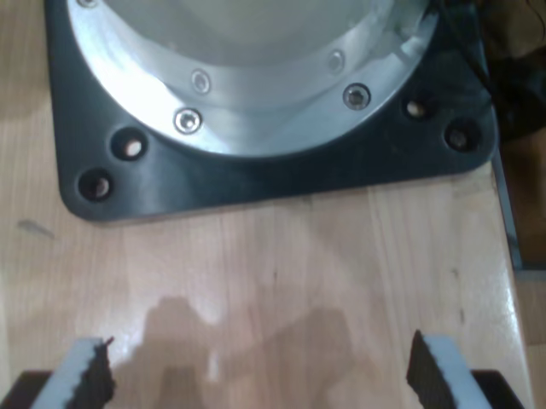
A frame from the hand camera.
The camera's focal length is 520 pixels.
From the lens, the black base plate located at [257, 179] is about 17 centimetres away.
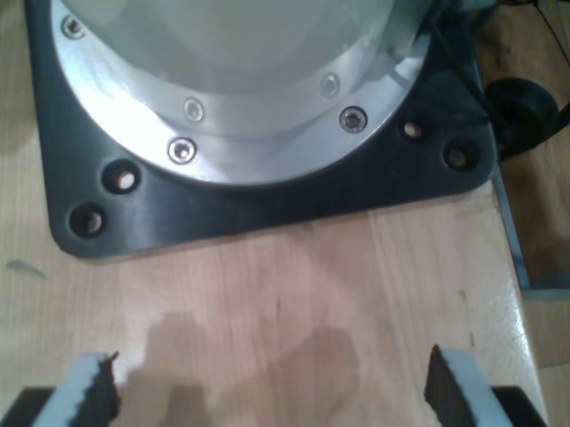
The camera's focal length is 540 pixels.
From the lens, the point at [297, 118] is about 16 centimetres away.
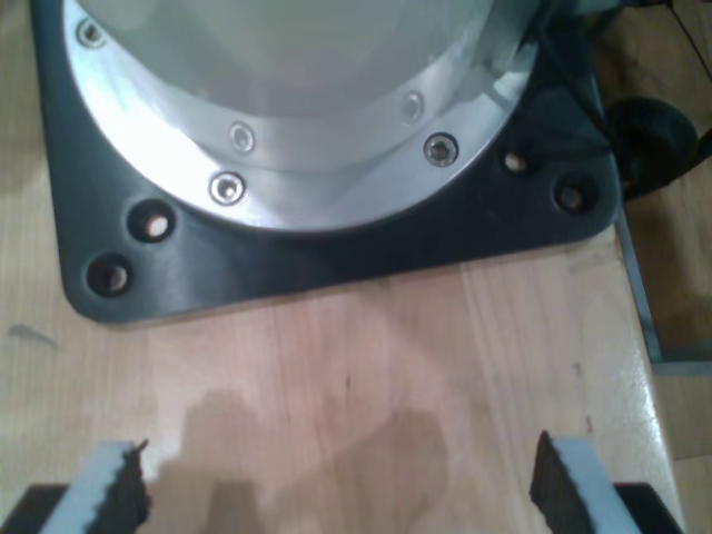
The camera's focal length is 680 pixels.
From the lens, the point at [119, 310] is about 17 centimetres away.
